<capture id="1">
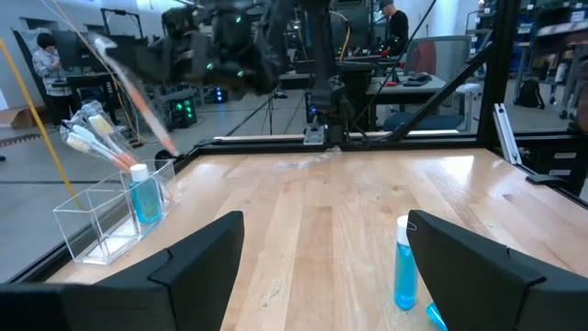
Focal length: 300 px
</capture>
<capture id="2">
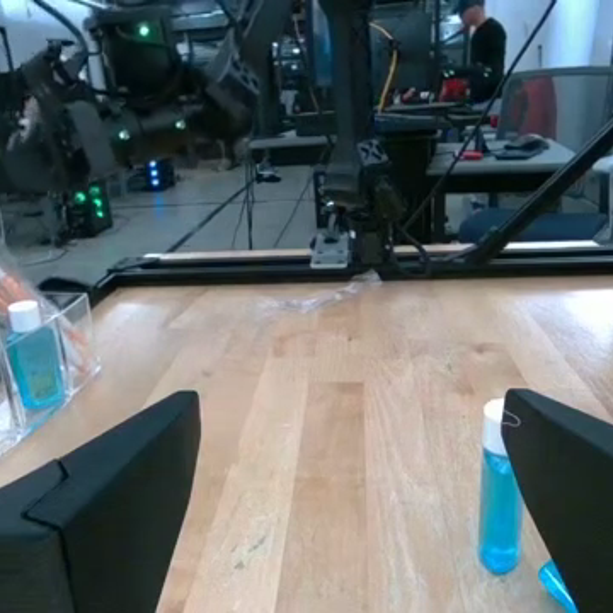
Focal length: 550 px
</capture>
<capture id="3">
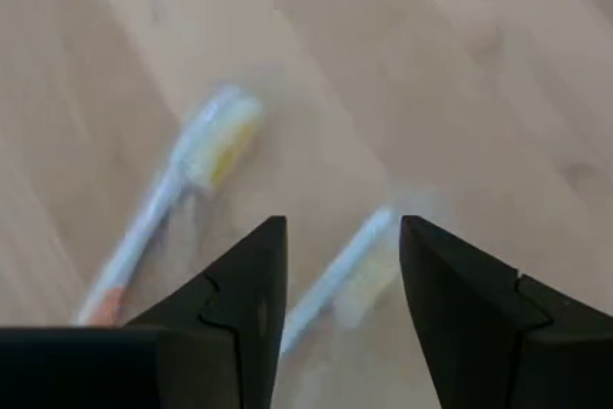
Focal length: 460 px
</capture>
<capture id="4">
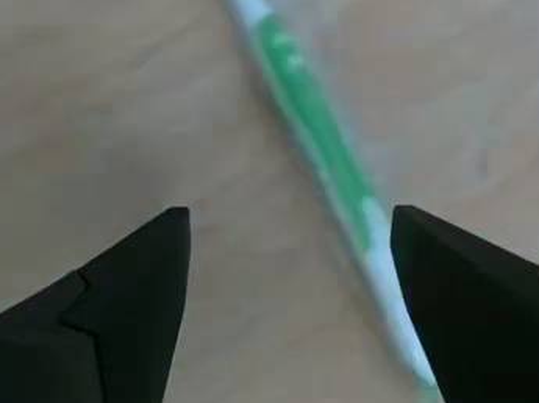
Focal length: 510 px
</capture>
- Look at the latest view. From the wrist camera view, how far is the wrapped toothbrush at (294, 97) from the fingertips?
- 0.03 m
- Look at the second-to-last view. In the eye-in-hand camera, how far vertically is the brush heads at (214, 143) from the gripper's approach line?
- 0.01 m up
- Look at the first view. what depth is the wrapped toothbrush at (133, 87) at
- 0.40 m
